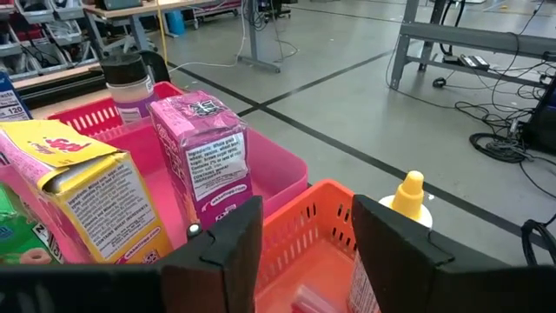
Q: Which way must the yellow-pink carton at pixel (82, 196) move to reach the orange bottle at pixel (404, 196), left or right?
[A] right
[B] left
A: A
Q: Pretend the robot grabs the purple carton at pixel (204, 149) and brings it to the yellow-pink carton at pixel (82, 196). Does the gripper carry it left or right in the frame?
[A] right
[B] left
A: B
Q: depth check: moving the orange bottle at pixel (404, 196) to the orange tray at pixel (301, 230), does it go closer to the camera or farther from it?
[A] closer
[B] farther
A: B
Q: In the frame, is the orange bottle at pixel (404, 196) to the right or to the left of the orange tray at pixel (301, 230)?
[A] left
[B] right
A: B
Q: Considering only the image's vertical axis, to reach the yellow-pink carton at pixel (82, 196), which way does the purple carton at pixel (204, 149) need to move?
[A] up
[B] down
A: B
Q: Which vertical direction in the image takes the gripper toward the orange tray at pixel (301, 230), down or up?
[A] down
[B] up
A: A
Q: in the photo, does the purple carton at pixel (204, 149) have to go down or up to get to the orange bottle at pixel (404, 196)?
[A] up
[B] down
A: B
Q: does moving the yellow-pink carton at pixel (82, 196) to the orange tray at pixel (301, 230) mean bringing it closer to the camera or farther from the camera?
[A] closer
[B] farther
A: B
